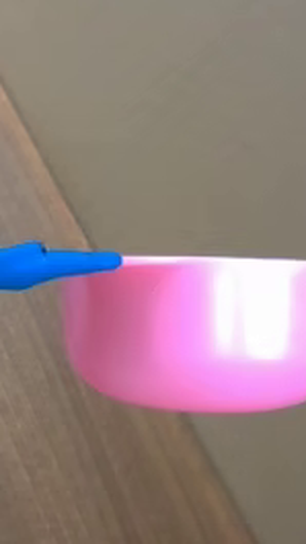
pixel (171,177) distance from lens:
57.5 cm
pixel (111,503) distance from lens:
50.3 cm
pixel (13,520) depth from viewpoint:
45.4 cm
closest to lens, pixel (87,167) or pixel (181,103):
pixel (181,103)
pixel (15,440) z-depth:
49.0 cm
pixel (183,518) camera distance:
53.1 cm
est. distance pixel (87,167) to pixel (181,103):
13.4 cm
